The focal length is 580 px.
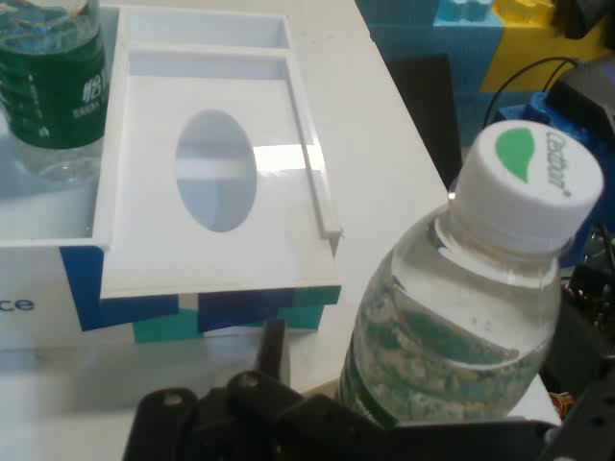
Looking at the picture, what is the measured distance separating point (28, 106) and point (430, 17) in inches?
36.56

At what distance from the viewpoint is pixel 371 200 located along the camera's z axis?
1.311 feet

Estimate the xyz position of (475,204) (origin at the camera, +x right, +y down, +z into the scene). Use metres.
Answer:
(0.043, -0.007, 0.149)

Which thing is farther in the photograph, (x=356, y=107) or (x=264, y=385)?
(x=356, y=107)

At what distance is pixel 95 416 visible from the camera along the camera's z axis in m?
0.272

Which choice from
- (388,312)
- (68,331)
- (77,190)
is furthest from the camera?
(77,190)

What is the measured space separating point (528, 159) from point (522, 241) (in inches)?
0.81

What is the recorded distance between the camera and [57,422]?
10.53 inches

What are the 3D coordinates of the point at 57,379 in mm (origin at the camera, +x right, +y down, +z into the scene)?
(-120, 72, 281)

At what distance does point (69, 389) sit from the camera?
0.279m

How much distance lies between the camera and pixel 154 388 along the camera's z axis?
0.933 feet

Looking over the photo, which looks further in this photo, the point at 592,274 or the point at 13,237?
the point at 592,274

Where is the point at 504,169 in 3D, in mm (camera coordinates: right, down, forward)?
(48, -15, 141)

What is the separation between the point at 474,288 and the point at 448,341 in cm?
1.7

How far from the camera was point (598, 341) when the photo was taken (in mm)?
147

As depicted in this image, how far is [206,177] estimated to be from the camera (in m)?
0.298

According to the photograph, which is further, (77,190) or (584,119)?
(584,119)

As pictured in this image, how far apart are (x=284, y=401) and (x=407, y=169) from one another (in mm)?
326

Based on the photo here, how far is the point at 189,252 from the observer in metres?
0.251

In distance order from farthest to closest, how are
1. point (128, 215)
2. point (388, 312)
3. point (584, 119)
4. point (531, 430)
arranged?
point (584, 119) > point (128, 215) > point (388, 312) > point (531, 430)

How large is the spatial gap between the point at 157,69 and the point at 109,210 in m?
0.124

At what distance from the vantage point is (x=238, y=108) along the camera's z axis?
1.063 feet

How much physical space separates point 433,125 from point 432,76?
0.112 m
